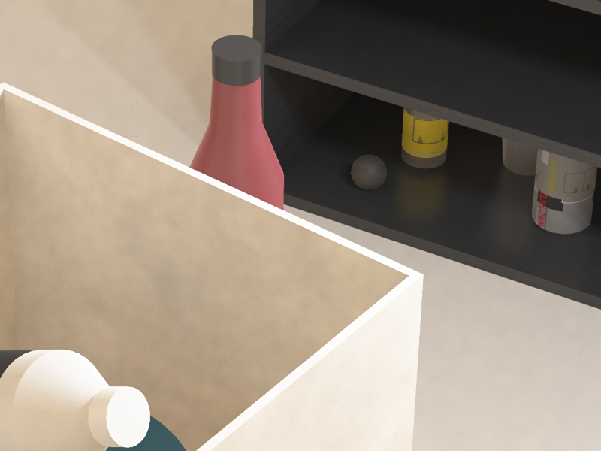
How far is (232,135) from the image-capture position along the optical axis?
148.1 centimetres

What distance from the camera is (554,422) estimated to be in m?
2.485

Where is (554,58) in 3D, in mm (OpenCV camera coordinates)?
(277, -182, 2683)

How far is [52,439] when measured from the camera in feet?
4.029

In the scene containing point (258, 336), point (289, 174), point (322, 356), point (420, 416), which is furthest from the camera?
point (289, 174)

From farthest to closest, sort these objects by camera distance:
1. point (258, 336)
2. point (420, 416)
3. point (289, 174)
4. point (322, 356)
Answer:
1. point (289, 174)
2. point (420, 416)
3. point (258, 336)
4. point (322, 356)

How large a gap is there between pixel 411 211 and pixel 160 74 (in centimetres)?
42.0

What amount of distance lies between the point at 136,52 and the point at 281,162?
32.1 centimetres

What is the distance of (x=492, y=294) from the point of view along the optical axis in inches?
104.52

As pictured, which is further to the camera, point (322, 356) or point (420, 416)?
point (420, 416)

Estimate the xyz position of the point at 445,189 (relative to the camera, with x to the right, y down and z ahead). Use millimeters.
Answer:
(164, -41, 2787)

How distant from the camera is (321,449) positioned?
128.4 cm

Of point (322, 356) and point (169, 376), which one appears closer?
point (322, 356)

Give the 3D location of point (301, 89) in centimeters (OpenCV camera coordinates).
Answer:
(0.1, -15.5, 279.9)

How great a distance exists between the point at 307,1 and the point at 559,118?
13.17 inches

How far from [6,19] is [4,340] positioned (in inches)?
62.91

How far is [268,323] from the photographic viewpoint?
1393 millimetres

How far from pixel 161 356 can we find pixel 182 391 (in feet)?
0.081

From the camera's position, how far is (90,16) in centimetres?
310.2

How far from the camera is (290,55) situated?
105.28 inches

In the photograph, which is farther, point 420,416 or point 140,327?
point 420,416

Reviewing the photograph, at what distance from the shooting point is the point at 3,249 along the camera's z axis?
150.2 centimetres

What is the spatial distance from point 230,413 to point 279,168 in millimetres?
160
